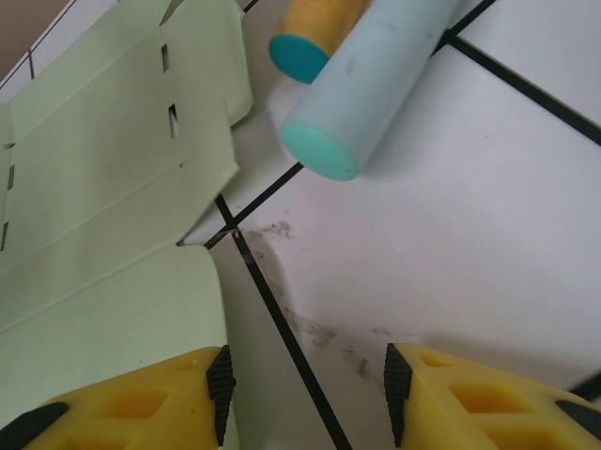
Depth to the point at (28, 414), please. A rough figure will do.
approximately 61 mm
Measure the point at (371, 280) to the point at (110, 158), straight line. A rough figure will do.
approximately 164 mm
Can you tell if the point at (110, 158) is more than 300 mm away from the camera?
no
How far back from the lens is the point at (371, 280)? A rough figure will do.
approximately 109 mm
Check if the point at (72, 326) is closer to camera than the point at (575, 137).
no
